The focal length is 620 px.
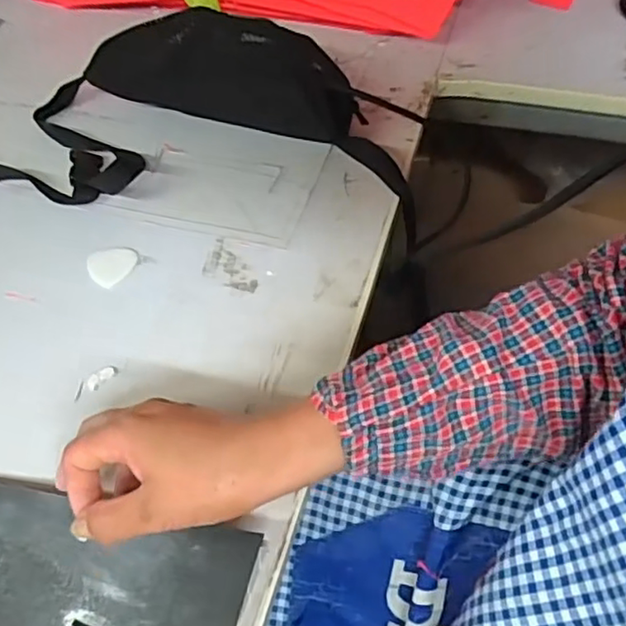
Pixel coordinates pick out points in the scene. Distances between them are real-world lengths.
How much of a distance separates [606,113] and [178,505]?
568 mm

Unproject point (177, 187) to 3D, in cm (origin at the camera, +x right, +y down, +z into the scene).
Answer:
(-12.6, -11.6, 56.8)

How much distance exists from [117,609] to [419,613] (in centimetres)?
18.9

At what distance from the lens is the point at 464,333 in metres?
0.34

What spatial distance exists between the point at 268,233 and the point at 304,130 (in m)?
0.12

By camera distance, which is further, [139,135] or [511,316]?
[139,135]

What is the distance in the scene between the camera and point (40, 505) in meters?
0.37

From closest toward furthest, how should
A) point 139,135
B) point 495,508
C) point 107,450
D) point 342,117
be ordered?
1. point 107,450
2. point 495,508
3. point 342,117
4. point 139,135

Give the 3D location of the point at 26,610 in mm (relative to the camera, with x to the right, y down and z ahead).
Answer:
(-160, 166, 343)

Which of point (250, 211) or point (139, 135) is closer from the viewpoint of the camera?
point (250, 211)

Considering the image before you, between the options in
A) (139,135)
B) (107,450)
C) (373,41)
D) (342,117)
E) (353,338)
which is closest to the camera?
(107,450)

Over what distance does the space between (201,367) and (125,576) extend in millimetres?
153

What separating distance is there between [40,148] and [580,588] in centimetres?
59.2

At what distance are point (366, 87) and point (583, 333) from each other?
0.42 m

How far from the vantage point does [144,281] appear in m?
0.51

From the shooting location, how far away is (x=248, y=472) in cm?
31.3

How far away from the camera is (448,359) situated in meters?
0.33

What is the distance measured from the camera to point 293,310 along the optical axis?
0.48 meters

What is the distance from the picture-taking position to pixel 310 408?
1.080 feet

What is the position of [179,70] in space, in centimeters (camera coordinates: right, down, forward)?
(-12.5, -22.8, 57.2)

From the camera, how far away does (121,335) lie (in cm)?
47.1

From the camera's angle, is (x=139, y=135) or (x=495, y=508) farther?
(x=139, y=135)

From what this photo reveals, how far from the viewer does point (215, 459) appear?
313 mm
